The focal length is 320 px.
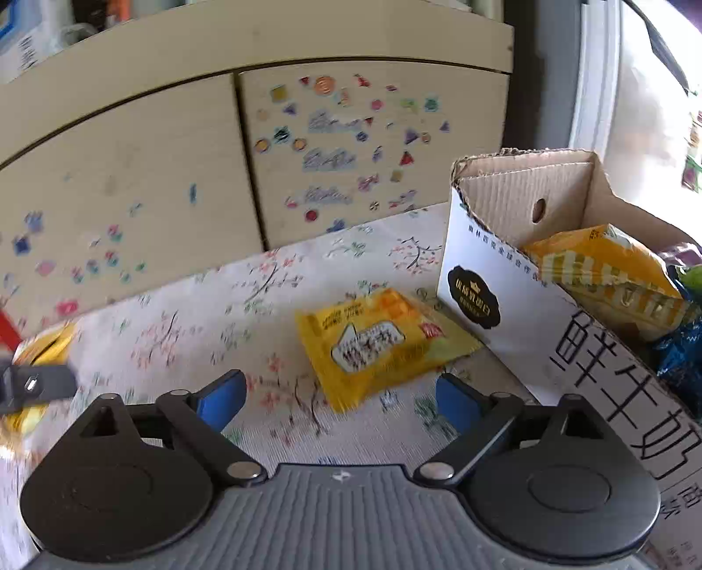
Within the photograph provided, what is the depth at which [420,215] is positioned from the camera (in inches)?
11.66

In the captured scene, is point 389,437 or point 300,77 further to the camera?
point 300,77

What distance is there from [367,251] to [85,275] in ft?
0.770

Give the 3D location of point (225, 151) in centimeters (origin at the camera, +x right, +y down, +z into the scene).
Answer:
(-8.1, -10.4, 20.3)

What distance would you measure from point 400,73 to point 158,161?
0.196 metres

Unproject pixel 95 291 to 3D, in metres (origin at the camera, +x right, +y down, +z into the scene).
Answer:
(-0.206, -0.006, 0.216)

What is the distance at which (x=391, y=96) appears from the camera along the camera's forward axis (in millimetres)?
224

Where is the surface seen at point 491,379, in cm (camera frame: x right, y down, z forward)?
(7.9, 4.2, 15.5)

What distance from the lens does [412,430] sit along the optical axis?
13.9 cm

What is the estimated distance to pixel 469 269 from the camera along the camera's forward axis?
6.26 inches

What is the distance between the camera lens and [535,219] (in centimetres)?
20.4

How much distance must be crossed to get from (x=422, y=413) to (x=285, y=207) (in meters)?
0.186

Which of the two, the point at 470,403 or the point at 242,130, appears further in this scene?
the point at 242,130

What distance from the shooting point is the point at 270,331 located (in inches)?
7.76

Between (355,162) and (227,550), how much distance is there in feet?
0.867

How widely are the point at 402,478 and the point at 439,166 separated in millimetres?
296

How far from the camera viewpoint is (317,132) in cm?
22.3

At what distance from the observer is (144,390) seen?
163 millimetres

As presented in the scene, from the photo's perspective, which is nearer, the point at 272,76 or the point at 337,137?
the point at 272,76

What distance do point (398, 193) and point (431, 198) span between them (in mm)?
42

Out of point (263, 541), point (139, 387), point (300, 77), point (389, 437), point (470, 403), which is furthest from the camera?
point (300, 77)

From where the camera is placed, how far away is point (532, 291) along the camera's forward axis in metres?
0.123

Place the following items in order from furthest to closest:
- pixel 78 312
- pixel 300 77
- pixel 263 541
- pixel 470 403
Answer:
pixel 78 312 > pixel 300 77 > pixel 470 403 > pixel 263 541
